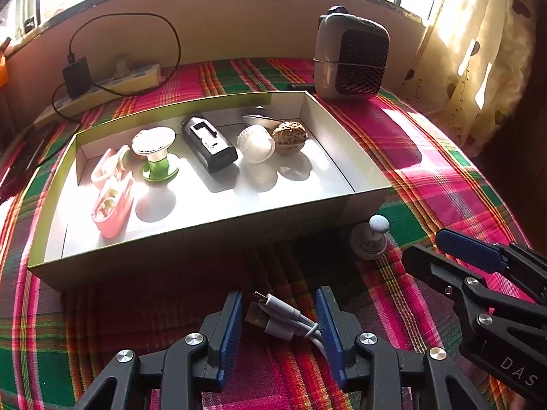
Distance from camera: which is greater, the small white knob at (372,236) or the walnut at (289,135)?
the walnut
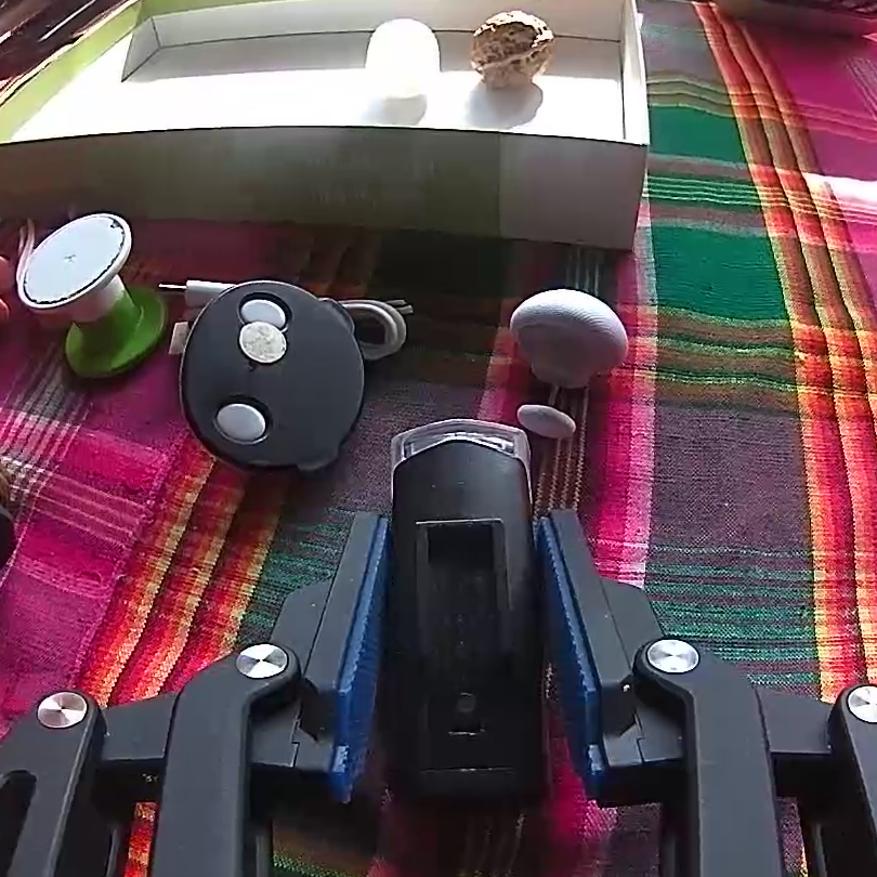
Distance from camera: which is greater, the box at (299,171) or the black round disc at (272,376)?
the box
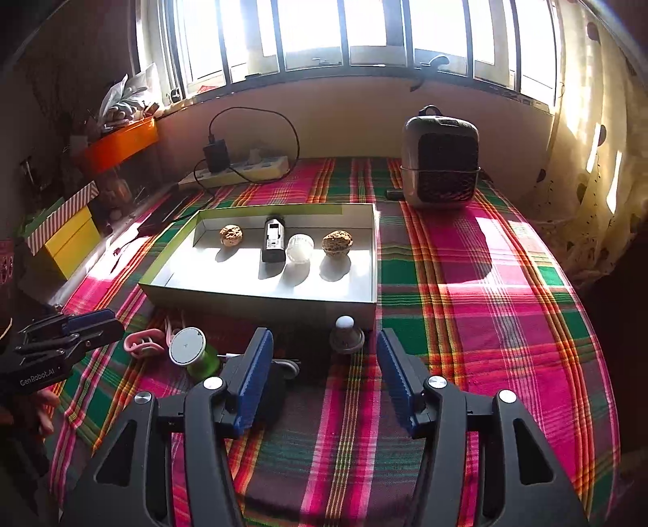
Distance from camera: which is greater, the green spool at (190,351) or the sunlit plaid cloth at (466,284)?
the sunlit plaid cloth
